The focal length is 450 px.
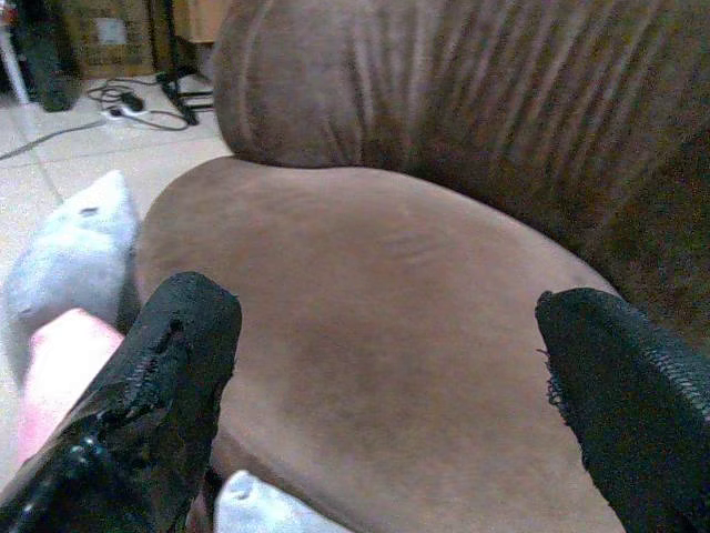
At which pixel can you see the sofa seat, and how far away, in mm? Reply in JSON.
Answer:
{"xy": [388, 312], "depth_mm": 422}

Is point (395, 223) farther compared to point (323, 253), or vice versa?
point (395, 223)

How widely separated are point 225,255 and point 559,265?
0.414 m

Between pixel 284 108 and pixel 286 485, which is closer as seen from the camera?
pixel 286 485

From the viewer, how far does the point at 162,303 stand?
7.8 cm

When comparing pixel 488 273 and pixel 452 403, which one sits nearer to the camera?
pixel 452 403

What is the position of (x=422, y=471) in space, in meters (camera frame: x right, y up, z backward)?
(0.049, -0.152, -0.326)

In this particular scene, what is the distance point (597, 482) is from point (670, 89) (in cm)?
60.2

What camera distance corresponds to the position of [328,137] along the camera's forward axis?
0.687 meters

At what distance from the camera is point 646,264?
521 millimetres

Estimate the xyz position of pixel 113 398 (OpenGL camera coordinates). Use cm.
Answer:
(-3.1, -1.8, -5.8)

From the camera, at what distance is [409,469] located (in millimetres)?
326

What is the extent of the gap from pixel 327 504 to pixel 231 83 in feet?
1.765

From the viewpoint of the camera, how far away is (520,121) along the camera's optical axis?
624mm

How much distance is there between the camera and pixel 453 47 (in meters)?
0.649

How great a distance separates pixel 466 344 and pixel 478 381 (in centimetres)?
3.8

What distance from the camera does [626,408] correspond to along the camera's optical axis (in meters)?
0.073

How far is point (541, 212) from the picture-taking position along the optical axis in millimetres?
636
